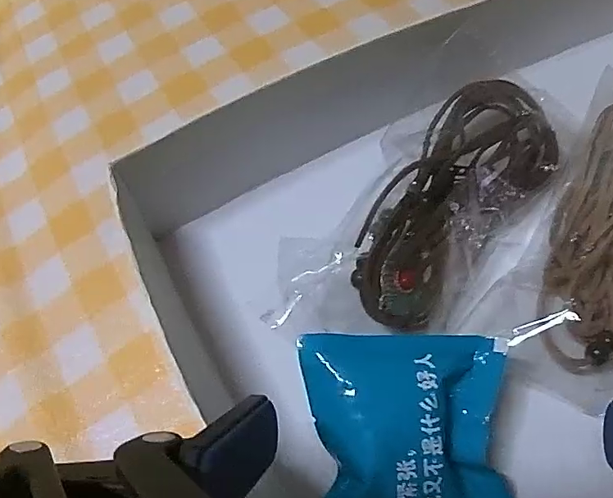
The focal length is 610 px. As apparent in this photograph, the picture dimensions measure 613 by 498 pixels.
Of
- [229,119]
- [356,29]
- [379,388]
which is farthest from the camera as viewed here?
[356,29]

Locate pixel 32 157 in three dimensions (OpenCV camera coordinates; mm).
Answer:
(-139, -44, 282)

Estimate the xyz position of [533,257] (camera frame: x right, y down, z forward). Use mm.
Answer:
(85, 3, 220)

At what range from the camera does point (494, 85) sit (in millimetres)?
238

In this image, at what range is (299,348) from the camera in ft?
0.597

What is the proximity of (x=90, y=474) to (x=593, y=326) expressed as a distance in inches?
6.63

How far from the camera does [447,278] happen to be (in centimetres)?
20.9

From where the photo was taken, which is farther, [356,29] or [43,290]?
[356,29]

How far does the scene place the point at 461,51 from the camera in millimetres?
247

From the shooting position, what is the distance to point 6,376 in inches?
8.88

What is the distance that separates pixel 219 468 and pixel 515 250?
0.154m

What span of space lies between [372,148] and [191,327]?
4.15 inches

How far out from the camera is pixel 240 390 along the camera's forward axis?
20.8cm

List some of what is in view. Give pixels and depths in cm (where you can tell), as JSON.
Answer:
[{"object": "bagged dark cord", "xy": [451, 190]}, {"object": "blue packet", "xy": [410, 445], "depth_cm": 16.8}, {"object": "yellow checked cloth", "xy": [33, 75], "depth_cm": 31.1}, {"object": "shallow white box", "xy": [410, 51], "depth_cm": 23.6}]

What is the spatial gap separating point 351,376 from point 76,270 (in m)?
0.135

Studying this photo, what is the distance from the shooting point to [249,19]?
1.021 feet

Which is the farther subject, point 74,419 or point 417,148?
point 417,148

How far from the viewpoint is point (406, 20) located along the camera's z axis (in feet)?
0.985
